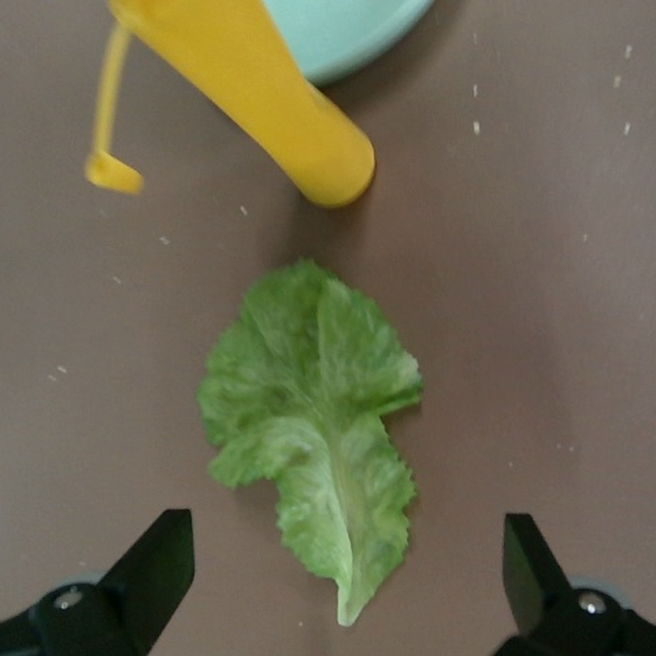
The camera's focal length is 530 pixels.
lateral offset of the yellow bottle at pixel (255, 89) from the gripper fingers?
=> 4.0 cm to the left.
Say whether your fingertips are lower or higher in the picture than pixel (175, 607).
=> Higher.
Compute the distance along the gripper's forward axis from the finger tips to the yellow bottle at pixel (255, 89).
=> 5.6 cm.
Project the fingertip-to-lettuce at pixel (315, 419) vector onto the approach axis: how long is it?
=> 8.7 cm.
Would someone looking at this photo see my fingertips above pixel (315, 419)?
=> No.
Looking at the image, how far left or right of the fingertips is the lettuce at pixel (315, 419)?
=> 2.2 cm to the left.
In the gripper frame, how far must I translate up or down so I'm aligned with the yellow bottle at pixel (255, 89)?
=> 14.7 cm up.
